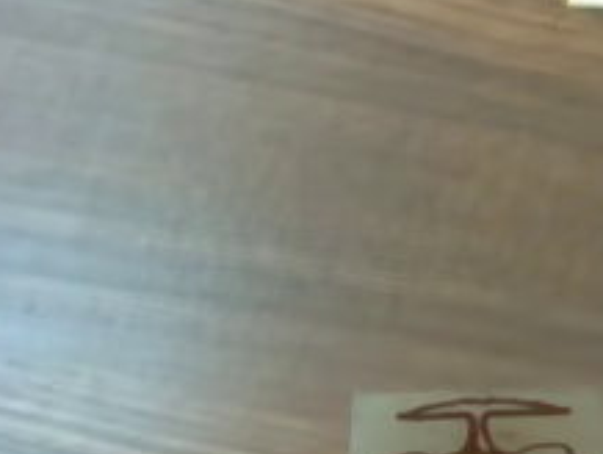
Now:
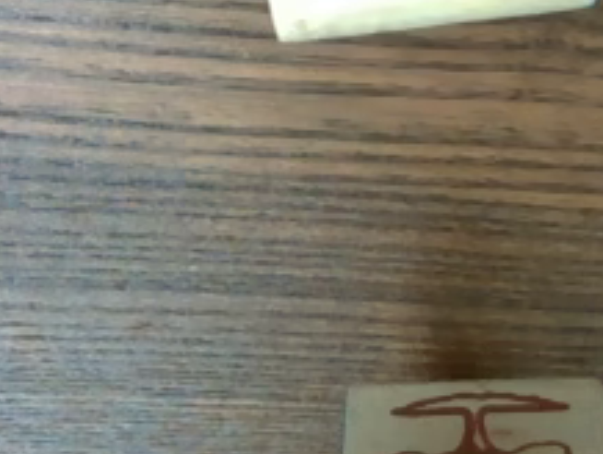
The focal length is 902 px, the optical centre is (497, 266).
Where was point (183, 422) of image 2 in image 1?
[436, 195]
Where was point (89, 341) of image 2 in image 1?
[399, 142]
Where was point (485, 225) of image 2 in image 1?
out of view
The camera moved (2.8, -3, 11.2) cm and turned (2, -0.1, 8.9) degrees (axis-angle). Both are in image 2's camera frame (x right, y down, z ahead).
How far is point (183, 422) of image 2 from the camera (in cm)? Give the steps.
In image 1: (436, 195)
Lens distortion: small
Corrected for the turn = (436, 195) rotated by (-2, 0.1, -8.9) degrees = (430, 237)
Parallax in x = 430 - 183 = 247 px
Pixels from centre = 430 - 497 = -67 px
Depth = (focal length * move right - pixels from centre * move ahead) / parallax = (902 * 2.8 - (-67) * 11.2) / 247 = (2525.6 - (-750.4)) / 247 = 3276 / 247 = 13.3 cm
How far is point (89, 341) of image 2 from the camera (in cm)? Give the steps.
In image 1: (399, 142)
Lens distortion: small
Corrected for the turn = (399, 142) rotated by (-2, 0.1, -8.9) degrees = (385, 190)
Parallax in x = 385 - 89 = 296 px
Pixels from centre = 385 - 497 = -112 px
Depth = (focal length * move right - pixels from centre * move ahead) / parallax = (902 * 2.8 - (-112) * 11.2) / 296 = (2525.6 - (-1254.4)) / 296 = 3780 / 296 = 12.8 cm
